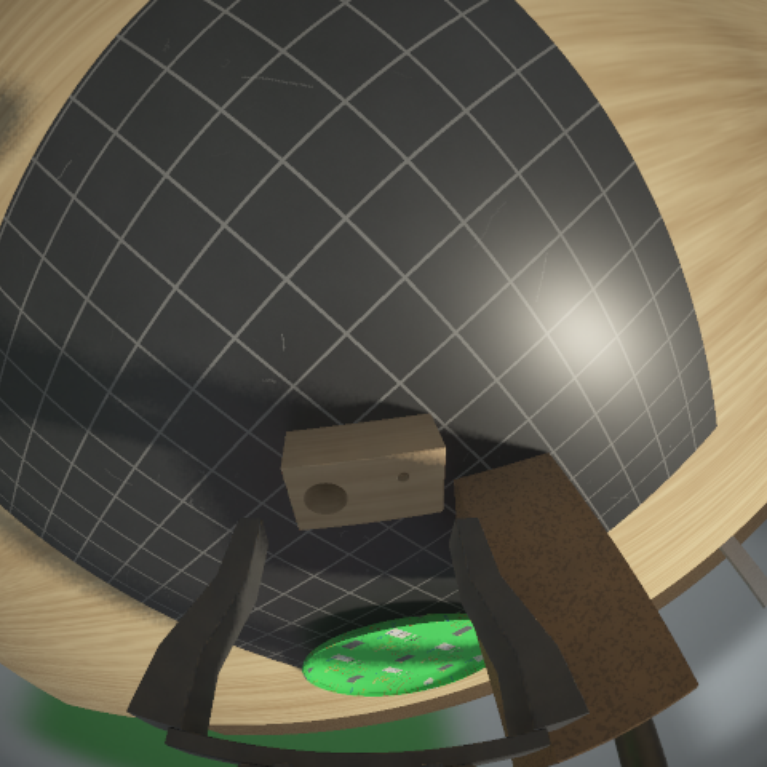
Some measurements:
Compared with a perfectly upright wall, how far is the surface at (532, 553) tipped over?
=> 0°
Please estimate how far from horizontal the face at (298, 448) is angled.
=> 90°
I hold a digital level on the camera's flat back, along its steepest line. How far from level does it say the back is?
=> 28°
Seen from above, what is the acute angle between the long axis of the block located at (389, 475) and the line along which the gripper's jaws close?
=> 6°
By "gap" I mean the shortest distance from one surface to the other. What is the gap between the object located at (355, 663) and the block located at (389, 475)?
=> 5.2 in
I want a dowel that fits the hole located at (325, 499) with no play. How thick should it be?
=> 0.8 in
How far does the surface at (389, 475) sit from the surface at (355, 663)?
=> 10.7 in
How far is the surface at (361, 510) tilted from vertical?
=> 90°
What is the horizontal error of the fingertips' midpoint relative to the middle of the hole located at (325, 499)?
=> 0.5 in
